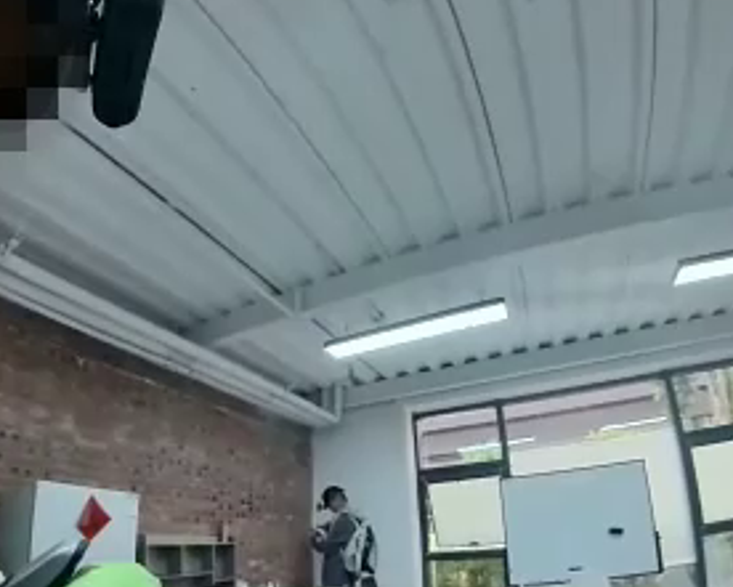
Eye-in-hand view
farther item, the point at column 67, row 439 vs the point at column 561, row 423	the point at column 561, row 423
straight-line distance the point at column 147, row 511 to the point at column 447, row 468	2.9 meters
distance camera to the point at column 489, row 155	1.9 meters
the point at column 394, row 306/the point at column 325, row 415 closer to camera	the point at column 394, row 306
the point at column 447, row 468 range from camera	3.8 meters
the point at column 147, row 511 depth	2.2 meters
